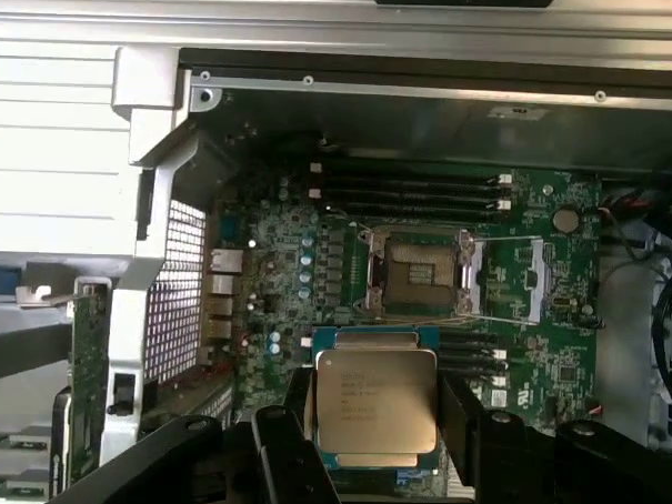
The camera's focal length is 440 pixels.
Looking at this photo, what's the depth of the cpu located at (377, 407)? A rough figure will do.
about 0.14 m
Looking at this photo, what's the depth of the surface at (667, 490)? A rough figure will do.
about 0.07 m
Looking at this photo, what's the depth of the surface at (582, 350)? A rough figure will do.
about 0.34 m
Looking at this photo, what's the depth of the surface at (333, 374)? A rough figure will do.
about 0.14 m
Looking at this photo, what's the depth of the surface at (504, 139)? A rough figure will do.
about 0.29 m
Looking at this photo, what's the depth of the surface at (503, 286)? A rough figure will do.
about 0.35 m
